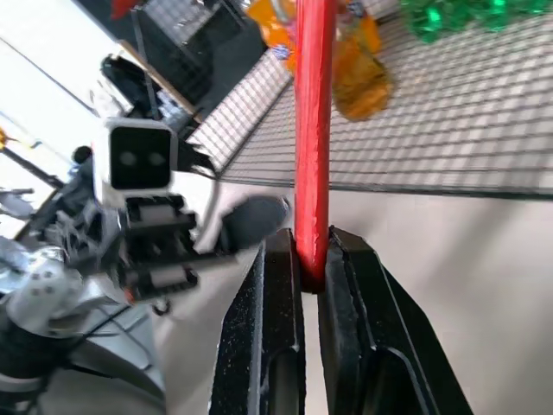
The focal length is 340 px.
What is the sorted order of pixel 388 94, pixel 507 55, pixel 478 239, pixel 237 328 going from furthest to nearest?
pixel 388 94 > pixel 507 55 > pixel 478 239 > pixel 237 328

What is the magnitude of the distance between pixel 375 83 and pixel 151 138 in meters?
0.181

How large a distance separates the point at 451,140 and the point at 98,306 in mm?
305

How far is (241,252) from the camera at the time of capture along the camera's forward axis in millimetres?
193

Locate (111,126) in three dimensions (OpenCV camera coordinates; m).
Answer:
(-0.096, -0.047, 0.201)

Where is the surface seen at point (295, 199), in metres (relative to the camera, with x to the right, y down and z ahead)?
(0.005, -0.002, 0.079)

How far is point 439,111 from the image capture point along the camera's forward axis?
0.245m

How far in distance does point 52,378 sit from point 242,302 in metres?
0.368

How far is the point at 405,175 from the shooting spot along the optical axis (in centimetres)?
22.8

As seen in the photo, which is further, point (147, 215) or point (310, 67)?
point (147, 215)

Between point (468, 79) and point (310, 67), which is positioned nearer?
point (310, 67)

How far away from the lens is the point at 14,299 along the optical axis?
27.6 cm

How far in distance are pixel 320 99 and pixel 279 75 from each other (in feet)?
1.532

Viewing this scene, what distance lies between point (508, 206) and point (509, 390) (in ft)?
0.287

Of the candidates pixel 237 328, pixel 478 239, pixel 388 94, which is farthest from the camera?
pixel 388 94

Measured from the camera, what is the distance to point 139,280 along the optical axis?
18.4 cm

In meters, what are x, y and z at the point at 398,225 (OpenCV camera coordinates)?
(0.077, 0.011, 0.209)

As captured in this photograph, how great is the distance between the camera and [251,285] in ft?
0.235

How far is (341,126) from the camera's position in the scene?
0.322m

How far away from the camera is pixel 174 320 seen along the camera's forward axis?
31.9 cm

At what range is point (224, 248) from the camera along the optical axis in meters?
0.198

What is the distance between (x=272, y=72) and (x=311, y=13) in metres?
0.485

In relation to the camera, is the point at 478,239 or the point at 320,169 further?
the point at 478,239
